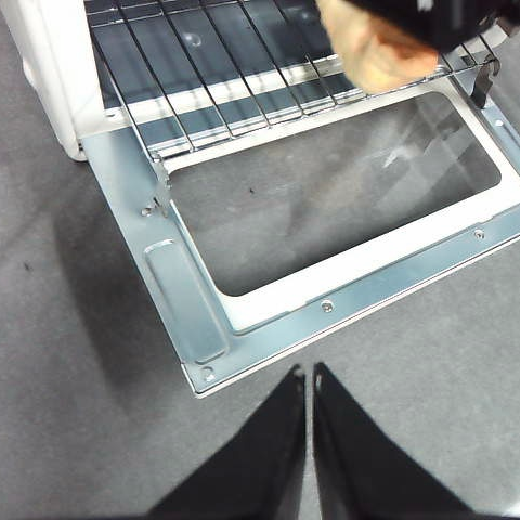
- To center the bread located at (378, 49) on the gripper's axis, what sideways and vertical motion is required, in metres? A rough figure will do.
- right: 0.04 m and up: 0.08 m
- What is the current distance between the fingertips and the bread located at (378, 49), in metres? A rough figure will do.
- ~0.19 m
